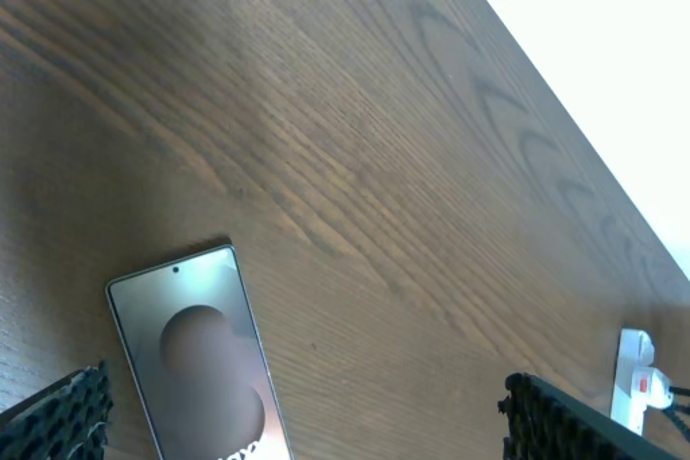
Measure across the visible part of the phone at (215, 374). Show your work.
Physical size ~ 7.7 cm
Opposite edges: (140, 397), (264, 360)
Size in pixels = sqrt((264 - 140)**2 + (397 - 360)**2) = 129 px
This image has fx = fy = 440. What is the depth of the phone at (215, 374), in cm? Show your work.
Depth = focal length * physical size / size in pixels = 440 * 7.7 / 129 = 26.3 cm
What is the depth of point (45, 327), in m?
0.221
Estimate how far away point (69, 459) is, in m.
0.081
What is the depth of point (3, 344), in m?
0.210
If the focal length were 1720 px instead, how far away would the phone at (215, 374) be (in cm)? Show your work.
Depth = focal length * physical size / size in pixels = 1720 * 7.7 / 129 = 102.7 cm
